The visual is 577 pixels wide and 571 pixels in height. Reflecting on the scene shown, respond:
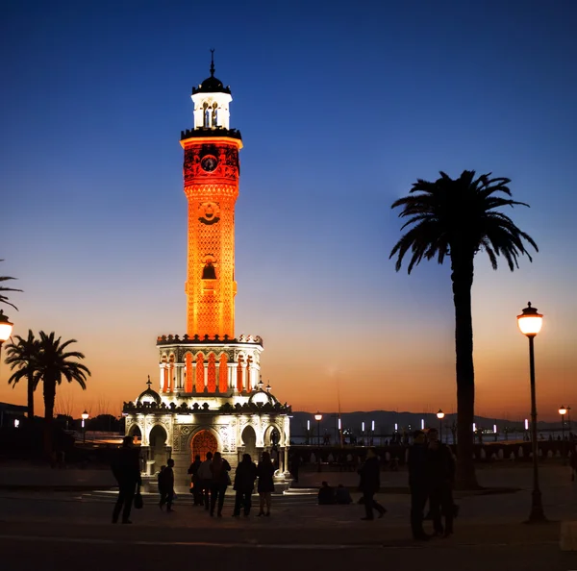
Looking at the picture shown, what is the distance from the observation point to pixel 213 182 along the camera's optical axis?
1892 inches

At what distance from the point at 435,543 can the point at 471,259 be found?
78.5ft

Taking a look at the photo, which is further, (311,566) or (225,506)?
(225,506)

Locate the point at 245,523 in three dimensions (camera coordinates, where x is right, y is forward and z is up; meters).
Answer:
(-0.93, 22.67, -5.17)

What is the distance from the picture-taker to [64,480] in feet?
161

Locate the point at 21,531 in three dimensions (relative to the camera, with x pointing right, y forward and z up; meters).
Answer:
(-4.64, 18.12, -4.27)

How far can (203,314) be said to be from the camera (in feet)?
155

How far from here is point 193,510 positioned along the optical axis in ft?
94.5

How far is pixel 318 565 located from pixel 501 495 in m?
20.7

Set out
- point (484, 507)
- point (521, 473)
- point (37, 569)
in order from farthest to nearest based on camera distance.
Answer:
point (521, 473), point (484, 507), point (37, 569)

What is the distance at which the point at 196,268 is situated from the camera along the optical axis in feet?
156

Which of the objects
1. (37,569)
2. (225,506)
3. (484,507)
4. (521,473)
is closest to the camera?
(37,569)

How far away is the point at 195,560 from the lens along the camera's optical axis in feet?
47.6

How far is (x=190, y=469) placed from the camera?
3119cm

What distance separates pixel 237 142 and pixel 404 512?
26303mm

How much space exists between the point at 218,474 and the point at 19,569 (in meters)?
11.8

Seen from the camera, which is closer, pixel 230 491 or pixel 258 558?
pixel 258 558

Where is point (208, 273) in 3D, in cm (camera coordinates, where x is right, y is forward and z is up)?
(-367, 4766, 55)

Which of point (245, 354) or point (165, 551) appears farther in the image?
point (245, 354)

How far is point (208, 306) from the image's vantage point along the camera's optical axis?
4741 cm

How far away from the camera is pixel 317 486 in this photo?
44.1m

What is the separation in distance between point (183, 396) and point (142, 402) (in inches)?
75.9

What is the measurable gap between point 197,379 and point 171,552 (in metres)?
31.2
